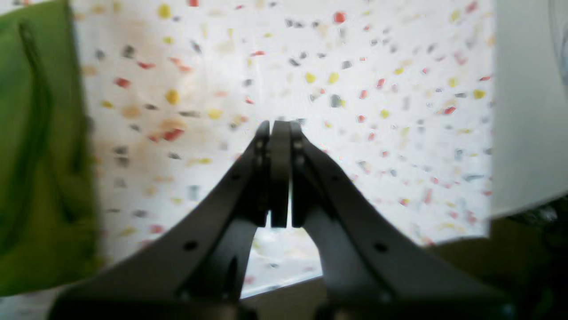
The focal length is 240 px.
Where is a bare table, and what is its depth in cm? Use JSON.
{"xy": [355, 110], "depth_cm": 25.9}
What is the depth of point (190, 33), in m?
0.211
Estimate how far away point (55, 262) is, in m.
0.189
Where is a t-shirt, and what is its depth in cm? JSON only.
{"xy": [36, 178], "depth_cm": 18.2}
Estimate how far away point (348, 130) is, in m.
0.259
